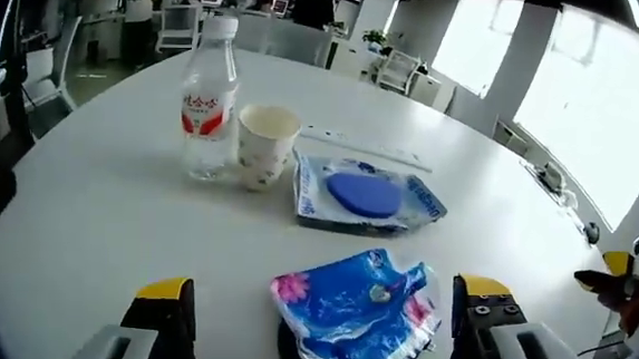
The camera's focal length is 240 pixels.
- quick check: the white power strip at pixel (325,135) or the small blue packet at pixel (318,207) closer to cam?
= small blue packet
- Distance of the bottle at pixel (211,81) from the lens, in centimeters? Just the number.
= 17.9
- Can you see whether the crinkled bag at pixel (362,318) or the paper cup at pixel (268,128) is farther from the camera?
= paper cup
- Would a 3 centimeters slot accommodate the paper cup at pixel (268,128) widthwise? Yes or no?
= no
